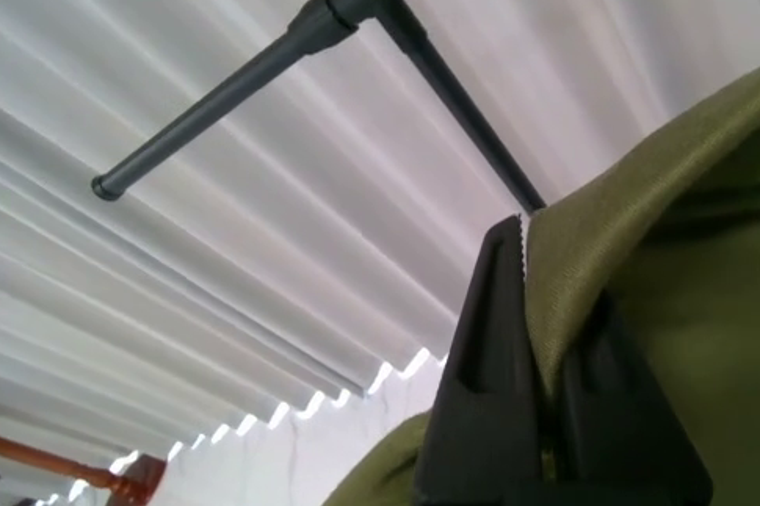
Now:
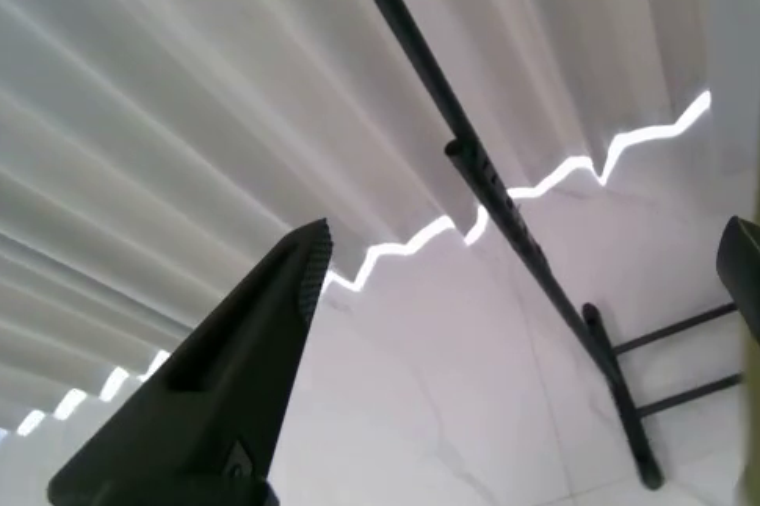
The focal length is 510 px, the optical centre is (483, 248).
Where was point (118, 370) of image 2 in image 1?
[283, 404]
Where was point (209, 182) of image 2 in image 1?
[365, 256]
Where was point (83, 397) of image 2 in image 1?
[255, 421]
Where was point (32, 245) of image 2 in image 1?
[232, 301]
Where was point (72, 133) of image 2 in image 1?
[267, 219]
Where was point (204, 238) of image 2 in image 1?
[359, 301]
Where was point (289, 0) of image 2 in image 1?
[438, 111]
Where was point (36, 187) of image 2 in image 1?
[239, 258]
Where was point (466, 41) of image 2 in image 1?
[596, 135]
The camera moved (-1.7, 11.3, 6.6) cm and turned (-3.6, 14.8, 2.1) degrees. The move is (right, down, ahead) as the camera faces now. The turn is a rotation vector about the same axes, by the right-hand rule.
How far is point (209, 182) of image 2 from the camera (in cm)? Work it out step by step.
Match in image 1: (365, 256)
Lens distortion: small
With the camera's turn undone = (365, 256) rotated by (3.6, -14.8, -2.1) degrees = (213, 230)
Parallax in y = 230 − 182 = 48 px
Pixels from centre = 230 − 248 = -18 px
Depth = (focal length × move down − pixels from centre × move ahead) ÷ parallax = (510 × 11.3 − (-18) × 6.6) ÷ 48 = (5763 − (-118.8)) ÷ 48 = 5881.8 ÷ 48 = 122.5 cm
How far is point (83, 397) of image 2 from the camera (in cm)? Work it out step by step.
Match in image 1: (255, 421)
Lens distortion: small
With the camera's turn undone = (255, 421) rotated by (3.6, -14.8, -2.1) degrees = (87, 424)
Parallax in y = 424 − 397 = 27 px
Pixels from centre = 424 − 248 = 176 px
Depth = (focal length × move down − pixels from centre × move ahead) ÷ parallax = (510 × 11.3 − 176 × 6.6) ÷ 27 = (5763 − 1161.6) ÷ 27 = 4601.4 ÷ 27 = 170.4 cm
